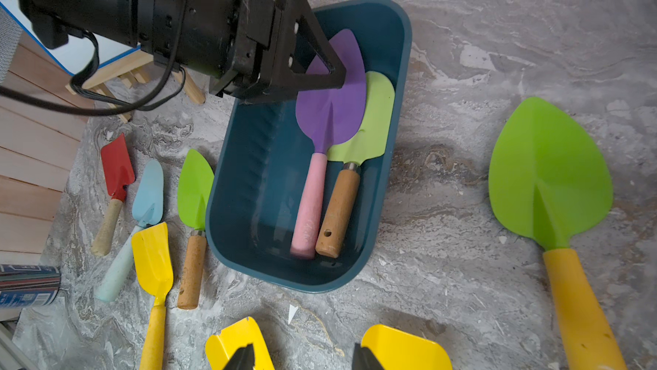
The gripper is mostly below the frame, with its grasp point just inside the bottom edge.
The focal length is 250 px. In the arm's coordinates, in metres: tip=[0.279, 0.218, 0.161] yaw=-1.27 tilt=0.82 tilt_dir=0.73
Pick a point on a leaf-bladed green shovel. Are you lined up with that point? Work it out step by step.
Leaf-bladed green shovel: at (548, 172)
Going straight down, the gripper lands at: (373, 320)
Gap right in the picture ~ 0.143 m
Gap up in the picture ~ 0.110 m
Picture right, in the arm's axes = (cos(yaw), sin(yaw)) = (cos(-1.27), sin(-1.27)) = (0.296, -0.955)
Picture up, in the arm's axes = (-sin(yaw), cos(yaw)) = (0.955, 0.296)
Move = gap right * picture right + gap up * picture up = 0.143 * (0.296, -0.955) + 0.110 * (0.955, 0.296) = (0.147, -0.104) m
New position = tip + move = (0.279, 0.218) + (0.147, -0.104) = (0.426, 0.114) m
Length of the move = sqrt(0.147**2 + (-0.104)**2) = 0.180 m
Lined up (within 0.02 m)? 0.180 >= 0.02, so no
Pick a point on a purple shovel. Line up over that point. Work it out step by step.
Purple shovel: at (331, 104)
Going straight down, the gripper lands at: (373, 320)
Gap right in the picture ~ -0.027 m
Gap up in the picture ~ 0.206 m
Picture right, in the arm's axes = (cos(yaw), sin(yaw)) = (cos(-1.27), sin(-1.27)) = (0.296, -0.955)
Picture up, in the arm's axes = (-sin(yaw), cos(yaw)) = (0.955, 0.296)
Move = gap right * picture right + gap up * picture up = -0.027 * (0.296, -0.955) + 0.206 * (0.955, 0.296) = (0.189, 0.087) m
New position = tip + move = (0.279, 0.218) + (0.189, 0.087) = (0.468, 0.305) m
Length of the move = sqrt(0.189**2 + 0.087**2) = 0.208 m
Lined up to begin with (within 0.02 m)? 0.208 >= 0.02, so no
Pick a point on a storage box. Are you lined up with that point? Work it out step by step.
Storage box: at (259, 172)
Going straight down, the gripper lands at: (373, 320)
Gap right in the picture ~ -0.120 m
Gap up in the picture ~ 0.151 m
Picture right, in the arm's axes = (cos(yaw), sin(yaw)) = (cos(-1.27), sin(-1.27)) = (0.296, -0.955)
Picture up, in the arm's axes = (-sin(yaw), cos(yaw)) = (0.955, 0.296)
Move = gap right * picture right + gap up * picture up = -0.120 * (0.296, -0.955) + 0.151 * (0.955, 0.296) = (0.109, 0.159) m
New position = tip + move = (0.279, 0.218) + (0.109, 0.159) = (0.388, 0.377) m
Length of the move = sqrt(0.109**2 + 0.159**2) = 0.193 m
Lined up (within 0.02 m)? 0.193 >= 0.02, so no
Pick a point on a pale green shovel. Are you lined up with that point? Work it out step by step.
Pale green shovel: at (377, 115)
Going straight down, the gripper lands at: (373, 320)
Gap right in the picture ~ 0.019 m
Gap up in the picture ~ 0.184 m
Picture right, in the arm's axes = (cos(yaw), sin(yaw)) = (cos(-1.27), sin(-1.27)) = (0.296, -0.955)
Picture up, in the arm's axes = (-sin(yaw), cos(yaw)) = (0.955, 0.296)
Move = gap right * picture right + gap up * picture up = 0.019 * (0.296, -0.955) + 0.184 * (0.955, 0.296) = (0.181, 0.036) m
New position = tip + move = (0.279, 0.218) + (0.181, 0.036) = (0.460, 0.254) m
Length of the move = sqrt(0.181**2 + 0.036**2) = 0.185 m
Lined up (within 0.02 m)? 0.185 >= 0.02, so no
